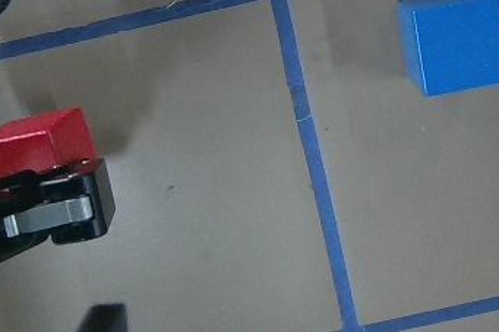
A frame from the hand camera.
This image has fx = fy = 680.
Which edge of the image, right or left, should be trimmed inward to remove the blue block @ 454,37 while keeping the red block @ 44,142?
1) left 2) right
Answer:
2)
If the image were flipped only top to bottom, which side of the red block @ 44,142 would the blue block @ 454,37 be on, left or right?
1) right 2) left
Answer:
1)
